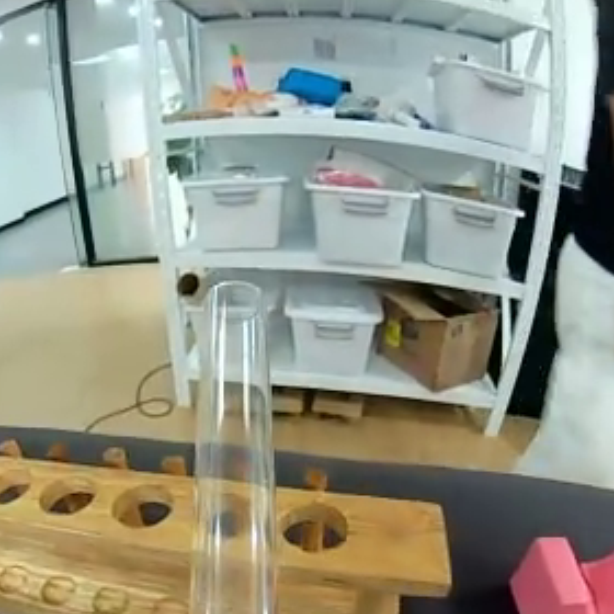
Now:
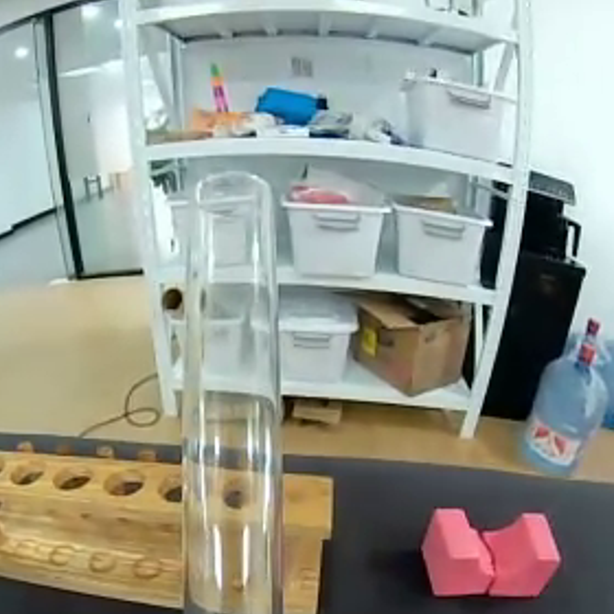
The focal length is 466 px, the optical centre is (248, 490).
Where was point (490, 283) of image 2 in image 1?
[519, 277]
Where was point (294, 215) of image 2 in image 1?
[320, 198]
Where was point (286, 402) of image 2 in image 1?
[305, 395]
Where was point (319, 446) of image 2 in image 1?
[339, 445]
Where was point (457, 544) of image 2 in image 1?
[564, 584]
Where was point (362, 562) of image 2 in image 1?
[441, 601]
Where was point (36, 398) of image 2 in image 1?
[45, 387]
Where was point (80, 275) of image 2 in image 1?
[92, 262]
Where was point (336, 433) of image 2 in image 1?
[357, 427]
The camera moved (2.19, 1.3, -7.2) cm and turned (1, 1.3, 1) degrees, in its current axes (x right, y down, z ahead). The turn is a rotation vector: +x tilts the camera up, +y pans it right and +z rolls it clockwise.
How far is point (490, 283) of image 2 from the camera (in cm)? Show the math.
In image 1: (519, 277)
Lens distortion: too large to triangulate
Estimated depth ≈ 128.6 cm
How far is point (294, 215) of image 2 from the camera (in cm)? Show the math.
In image 1: (320, 198)
Lens distortion: too large to triangulate
Estimated depth ≈ 111.8 cm
